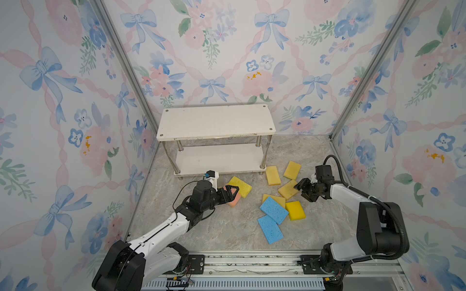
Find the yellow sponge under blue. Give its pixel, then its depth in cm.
(280, 201), 92.6 cm
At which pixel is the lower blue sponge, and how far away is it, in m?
(271, 230), 0.833 m
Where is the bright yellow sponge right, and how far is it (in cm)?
(296, 211), 87.9 cm
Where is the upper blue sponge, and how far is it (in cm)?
(273, 210), 87.2 cm
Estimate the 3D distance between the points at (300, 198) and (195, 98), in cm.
80.6
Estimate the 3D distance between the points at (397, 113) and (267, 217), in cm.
73.9
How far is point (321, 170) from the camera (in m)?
0.775
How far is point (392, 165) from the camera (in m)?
0.799
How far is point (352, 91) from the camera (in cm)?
101.3
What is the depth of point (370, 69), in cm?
88.9
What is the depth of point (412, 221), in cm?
70.0
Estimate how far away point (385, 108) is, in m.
0.831
